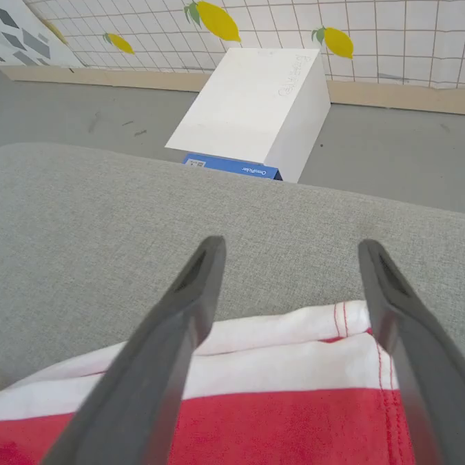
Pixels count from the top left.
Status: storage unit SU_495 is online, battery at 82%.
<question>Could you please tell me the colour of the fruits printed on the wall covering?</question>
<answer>The fruits printed on the wall covering are yellow.</answer>
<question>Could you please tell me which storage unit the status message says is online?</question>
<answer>The storage unit reported as online is SU_495.</answer>
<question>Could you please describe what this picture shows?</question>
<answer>Two dark gripper fingers reach over a red and white fabric item on a grey surface, with a white box standing beyond it in front of a grid-patterned wall covering decorated with yellow fruits.</answer>
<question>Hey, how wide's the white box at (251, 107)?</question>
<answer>Width-wise, the white box at (251, 107) comes in at 266 mm.</answer>
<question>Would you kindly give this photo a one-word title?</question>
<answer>Gripper</answer>
